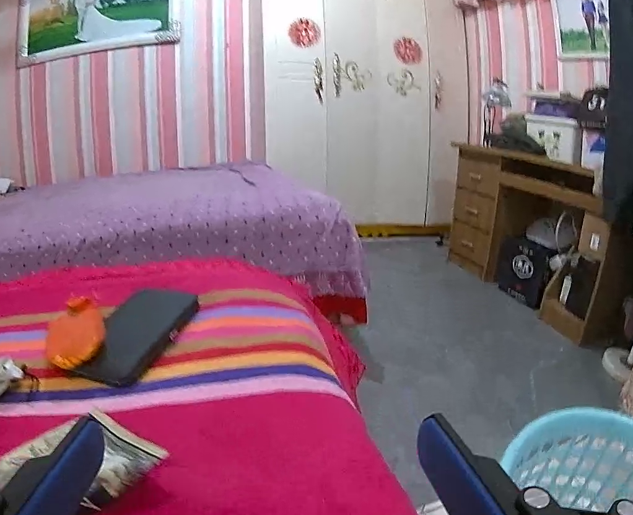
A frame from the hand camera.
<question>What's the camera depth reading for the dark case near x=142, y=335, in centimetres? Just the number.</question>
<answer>31.5</answer>
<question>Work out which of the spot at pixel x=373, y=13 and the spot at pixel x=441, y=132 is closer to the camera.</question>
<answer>spot at pixel x=373, y=13</answer>
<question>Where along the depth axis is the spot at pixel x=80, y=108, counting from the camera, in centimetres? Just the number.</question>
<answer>236.3</answer>
